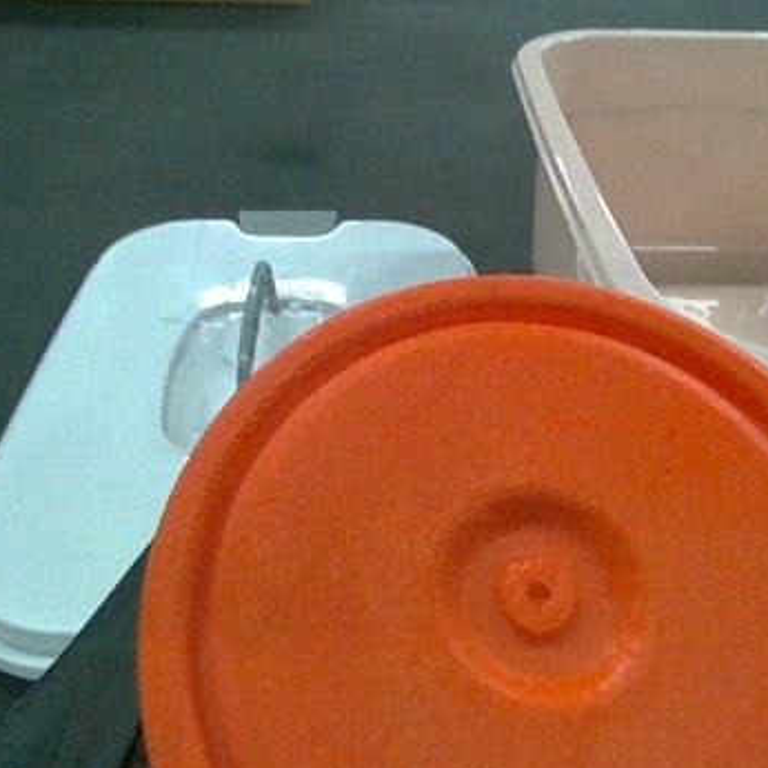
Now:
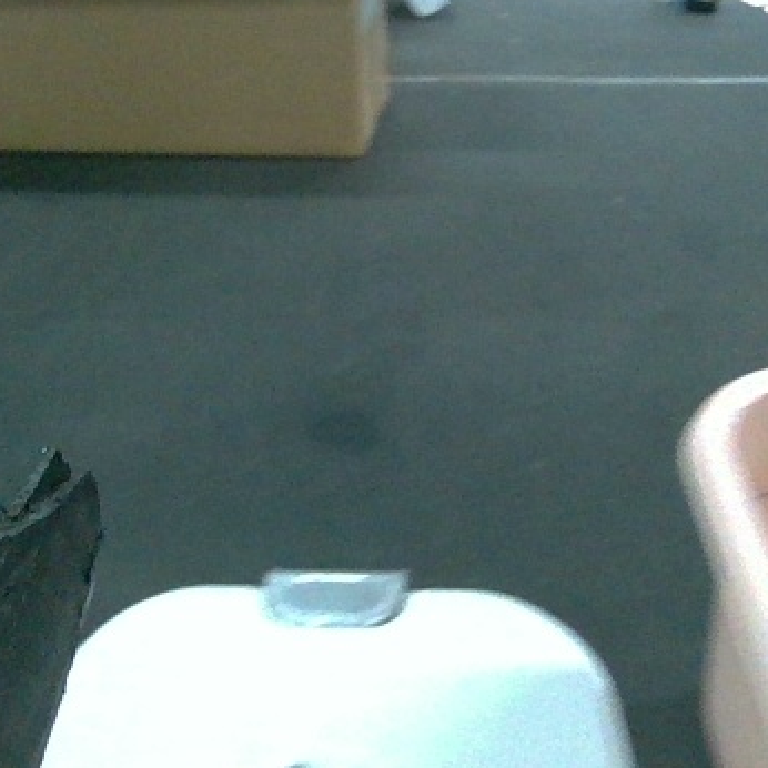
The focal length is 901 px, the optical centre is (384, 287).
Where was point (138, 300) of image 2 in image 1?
[122, 89]
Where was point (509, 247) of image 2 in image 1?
[427, 62]
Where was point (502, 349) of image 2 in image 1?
[417, 117]
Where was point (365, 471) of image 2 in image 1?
[309, 178]
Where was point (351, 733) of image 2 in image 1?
[300, 281]
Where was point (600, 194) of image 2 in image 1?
[506, 31]
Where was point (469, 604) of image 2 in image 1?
[382, 227]
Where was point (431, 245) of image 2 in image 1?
[363, 60]
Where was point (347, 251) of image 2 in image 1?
[294, 63]
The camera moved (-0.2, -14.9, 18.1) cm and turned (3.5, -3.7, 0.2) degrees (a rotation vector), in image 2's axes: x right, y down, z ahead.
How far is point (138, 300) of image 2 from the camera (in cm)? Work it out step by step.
In image 1: (122, 89)
Lens distortion: small
With the camera's turn undone = (122, 89) rotated by (-3.5, 3.7, -0.2) degrees = (186, 150)
Shift in y = 150 - 300 = -150 px
Pixels from centre = 150 - 287 = -137 px
Depth = (focal length * move down - pixels from centre * move ahead) / shift = (901 * (-14.9) - (-137) * 18.1) / (-150) = (-13424.9 - (-2479.7)) / (-150) = -10945.2 / (-150) = 73.0 cm
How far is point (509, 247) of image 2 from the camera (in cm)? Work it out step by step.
In image 1: (427, 62)
Lens distortion: small
With the camera's turn undone = (427, 62) rotated by (-3.5, 3.7, -0.2) degrees = (484, 118)
Shift in y = 118 - 247 = -129 px
Pixels from centre = 118 - 287 = -169 px
Depth = (focal length * move down - pixels from centre * move ahead) / shift = (901 * (-14.9) - (-169) * 18.1) / (-129) = (-13424.9 - (-3058.9)) / (-129) = -10366 / (-129) = 80.4 cm
